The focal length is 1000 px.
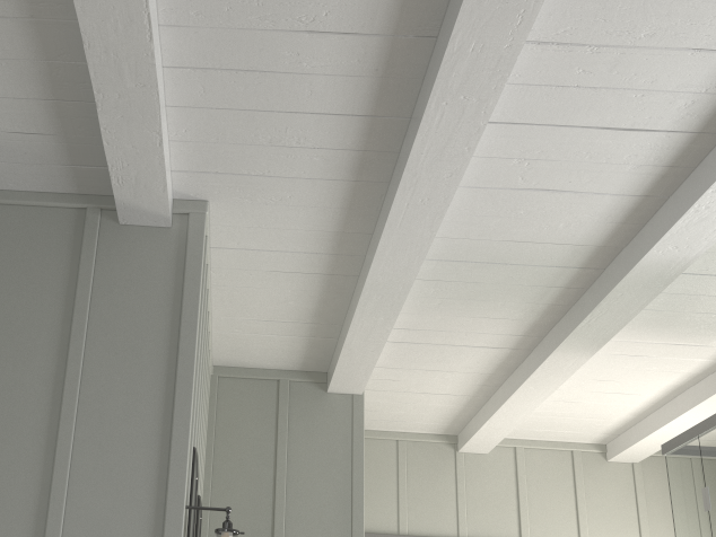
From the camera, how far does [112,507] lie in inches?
111

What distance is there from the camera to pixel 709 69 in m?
2.60

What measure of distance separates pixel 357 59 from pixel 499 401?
287 centimetres

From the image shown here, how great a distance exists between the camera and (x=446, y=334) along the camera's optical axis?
14.4 ft

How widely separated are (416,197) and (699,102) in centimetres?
79

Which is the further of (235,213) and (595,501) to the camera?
(595,501)

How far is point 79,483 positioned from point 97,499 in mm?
71

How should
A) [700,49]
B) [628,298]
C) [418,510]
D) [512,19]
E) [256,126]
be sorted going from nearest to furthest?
[512,19] → [700,49] → [256,126] → [628,298] → [418,510]

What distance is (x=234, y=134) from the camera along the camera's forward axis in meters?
2.86

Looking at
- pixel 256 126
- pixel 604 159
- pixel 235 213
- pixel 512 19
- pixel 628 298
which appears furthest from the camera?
pixel 628 298

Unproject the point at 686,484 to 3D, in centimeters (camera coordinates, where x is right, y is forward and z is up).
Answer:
(125, 409, -83)

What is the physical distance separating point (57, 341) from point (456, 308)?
172cm

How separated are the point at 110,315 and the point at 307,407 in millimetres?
1936

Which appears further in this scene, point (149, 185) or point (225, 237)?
point (225, 237)

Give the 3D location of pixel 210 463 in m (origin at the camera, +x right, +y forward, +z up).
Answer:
(-0.69, 4.65, -0.92)

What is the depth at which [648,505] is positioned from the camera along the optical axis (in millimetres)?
5931

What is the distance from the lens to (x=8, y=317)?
3.00 metres

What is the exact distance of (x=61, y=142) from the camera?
114 inches

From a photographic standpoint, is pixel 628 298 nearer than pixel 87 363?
No

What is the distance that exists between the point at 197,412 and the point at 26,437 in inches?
26.2

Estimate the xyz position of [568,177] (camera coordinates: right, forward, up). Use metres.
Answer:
(0.62, 3.11, 0.27)

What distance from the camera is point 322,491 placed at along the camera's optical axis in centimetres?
469

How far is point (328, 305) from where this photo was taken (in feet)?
13.4
